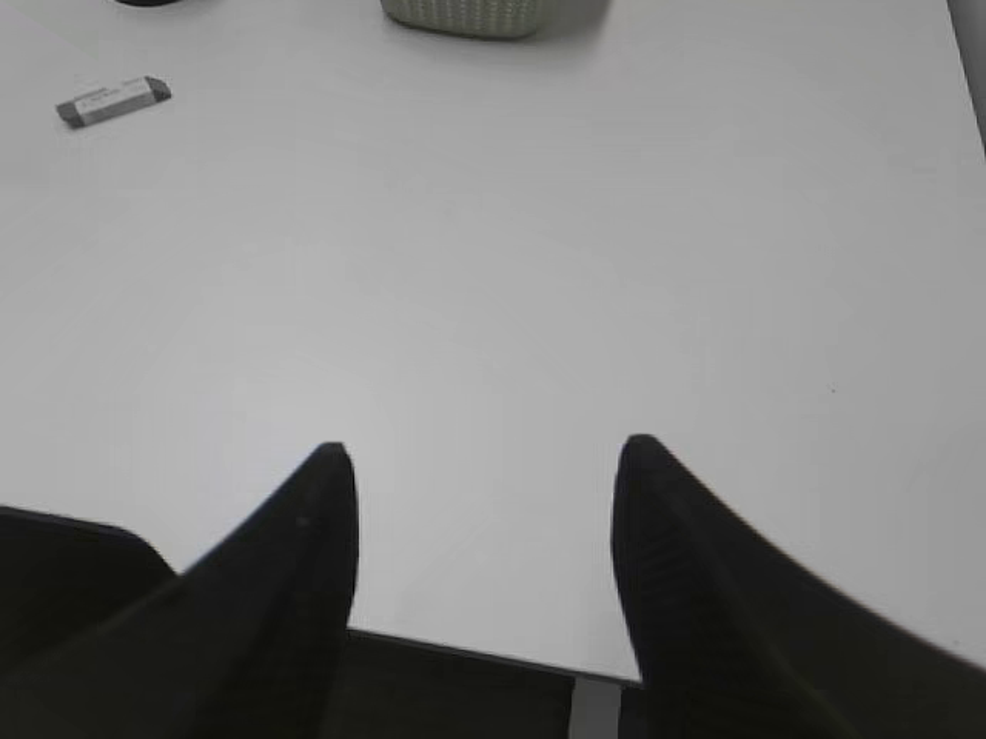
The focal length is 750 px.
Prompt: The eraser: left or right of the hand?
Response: left

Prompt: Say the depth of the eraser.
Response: 45.6 centimetres

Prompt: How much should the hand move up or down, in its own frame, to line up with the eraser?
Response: up by 1.4 centimetres

